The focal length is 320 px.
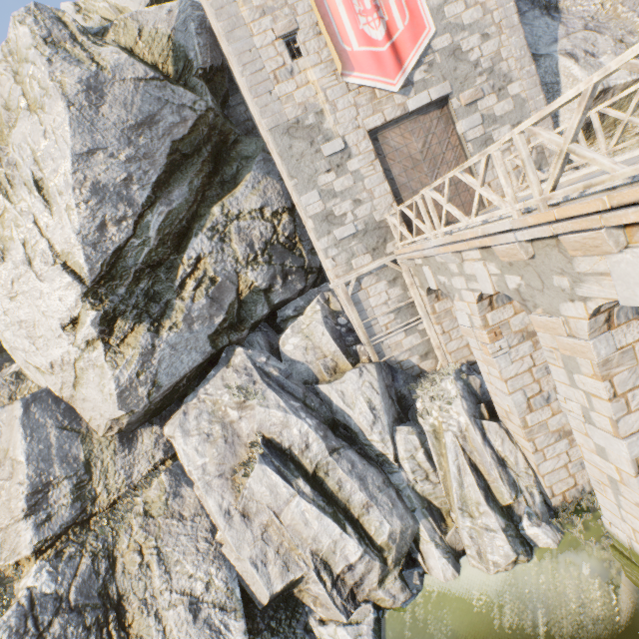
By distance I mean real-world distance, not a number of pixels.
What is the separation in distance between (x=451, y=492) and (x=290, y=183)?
429 inches

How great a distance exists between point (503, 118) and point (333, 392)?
10.9 m

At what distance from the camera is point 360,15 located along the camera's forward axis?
9867mm

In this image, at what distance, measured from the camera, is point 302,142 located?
10.5 m

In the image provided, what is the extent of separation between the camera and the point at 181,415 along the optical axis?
1066cm

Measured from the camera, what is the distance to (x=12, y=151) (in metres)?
11.0

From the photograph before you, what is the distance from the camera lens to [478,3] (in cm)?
1031

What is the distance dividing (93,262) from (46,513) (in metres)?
7.82

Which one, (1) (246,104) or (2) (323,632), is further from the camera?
(1) (246,104)

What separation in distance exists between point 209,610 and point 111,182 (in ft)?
42.1

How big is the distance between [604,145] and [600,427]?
6.41 m

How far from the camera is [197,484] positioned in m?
9.91

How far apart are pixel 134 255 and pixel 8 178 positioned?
18.2 ft

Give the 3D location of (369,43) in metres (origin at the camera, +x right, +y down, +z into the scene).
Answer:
(1.58, -8.63, 9.98)

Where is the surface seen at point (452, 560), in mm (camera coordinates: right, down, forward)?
(3690, 6674, 8844)

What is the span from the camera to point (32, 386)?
12875 mm

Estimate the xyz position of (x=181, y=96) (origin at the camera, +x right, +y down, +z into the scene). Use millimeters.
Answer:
(-4822, -7781, 11141)

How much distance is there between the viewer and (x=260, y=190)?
11938 millimetres

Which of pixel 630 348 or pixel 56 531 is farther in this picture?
pixel 56 531

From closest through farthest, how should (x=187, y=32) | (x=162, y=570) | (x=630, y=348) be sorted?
(x=630, y=348), (x=162, y=570), (x=187, y=32)

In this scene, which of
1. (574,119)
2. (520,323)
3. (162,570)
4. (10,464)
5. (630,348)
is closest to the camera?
(574,119)

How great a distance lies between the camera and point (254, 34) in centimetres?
994
